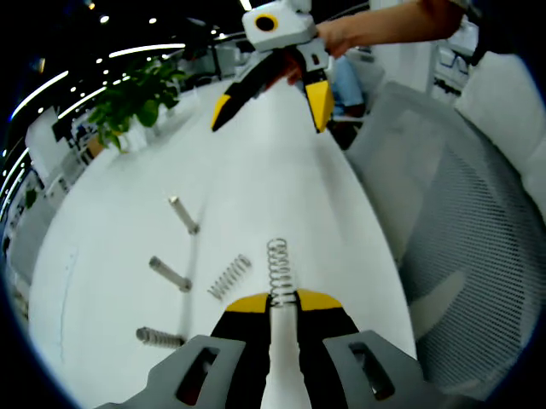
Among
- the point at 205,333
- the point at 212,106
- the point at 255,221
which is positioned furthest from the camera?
the point at 212,106

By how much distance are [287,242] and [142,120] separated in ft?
1.76

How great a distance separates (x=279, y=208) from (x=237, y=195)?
6.5 cm

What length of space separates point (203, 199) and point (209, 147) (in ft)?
0.55

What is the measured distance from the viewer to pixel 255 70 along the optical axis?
0.17 meters

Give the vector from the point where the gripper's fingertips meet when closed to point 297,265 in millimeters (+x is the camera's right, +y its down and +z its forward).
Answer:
(15, -2, 59)

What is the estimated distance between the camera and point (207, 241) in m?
0.20

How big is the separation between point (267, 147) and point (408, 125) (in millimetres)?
247

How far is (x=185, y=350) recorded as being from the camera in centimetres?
4.6

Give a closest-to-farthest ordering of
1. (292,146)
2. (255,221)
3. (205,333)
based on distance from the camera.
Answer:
(205,333) → (255,221) → (292,146)

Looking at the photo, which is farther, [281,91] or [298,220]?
[281,91]

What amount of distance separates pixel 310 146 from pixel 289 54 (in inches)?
7.04

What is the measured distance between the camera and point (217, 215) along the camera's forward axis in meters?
0.23

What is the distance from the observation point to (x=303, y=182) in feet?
0.84

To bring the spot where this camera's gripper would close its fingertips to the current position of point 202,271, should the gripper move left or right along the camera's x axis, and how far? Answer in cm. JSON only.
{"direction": "left", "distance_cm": 8.6}

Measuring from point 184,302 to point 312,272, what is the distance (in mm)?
137

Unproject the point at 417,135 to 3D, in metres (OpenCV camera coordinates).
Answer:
(0.180, -0.095, 0.170)

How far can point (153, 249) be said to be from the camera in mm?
198

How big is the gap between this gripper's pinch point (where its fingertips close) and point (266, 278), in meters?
0.06

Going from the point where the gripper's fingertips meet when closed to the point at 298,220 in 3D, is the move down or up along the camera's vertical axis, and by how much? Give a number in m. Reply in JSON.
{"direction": "up", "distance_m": 0.045}

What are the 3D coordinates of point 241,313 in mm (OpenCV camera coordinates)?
(-19, 52, 79)

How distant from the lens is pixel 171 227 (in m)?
0.22

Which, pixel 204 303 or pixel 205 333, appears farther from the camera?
pixel 204 303

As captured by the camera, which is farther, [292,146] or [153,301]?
[292,146]

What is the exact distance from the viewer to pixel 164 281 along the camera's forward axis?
0.17m

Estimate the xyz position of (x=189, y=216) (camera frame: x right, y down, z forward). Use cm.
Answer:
(-10.6, 0.9, 19.8)

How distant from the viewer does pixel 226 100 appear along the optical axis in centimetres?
18.1
